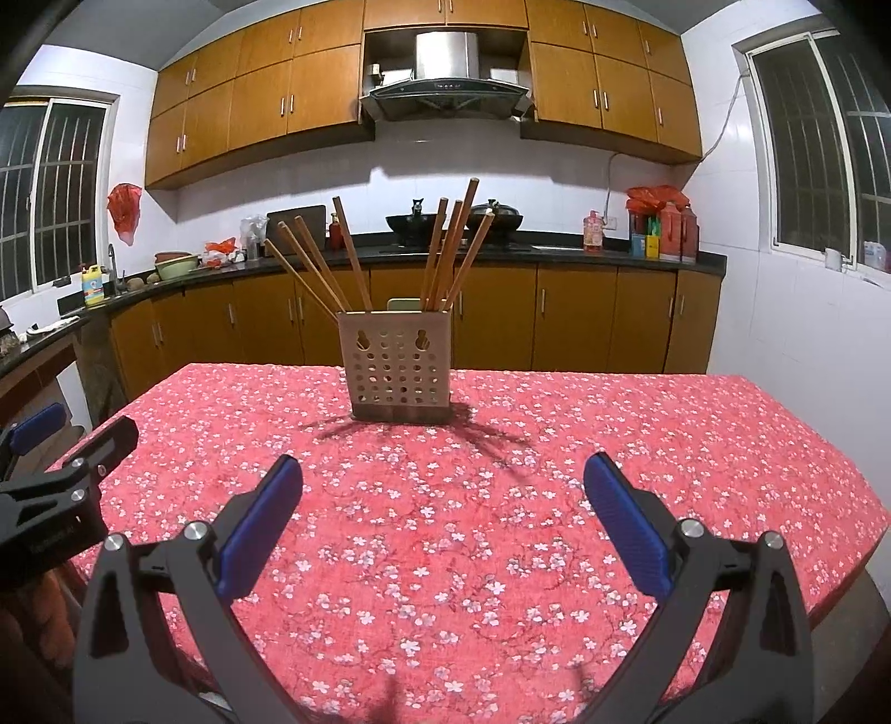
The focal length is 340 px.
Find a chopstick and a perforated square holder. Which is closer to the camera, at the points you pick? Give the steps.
Chopstick: at (490, 217), depth ≈ 30.4 cm
Perforated square holder: at (397, 355), depth ≈ 39.4 cm
Depths: 30.4 < 39.4
Answer: chopstick
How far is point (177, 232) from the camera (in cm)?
188.6
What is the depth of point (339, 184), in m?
1.839
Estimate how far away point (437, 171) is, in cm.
181.6
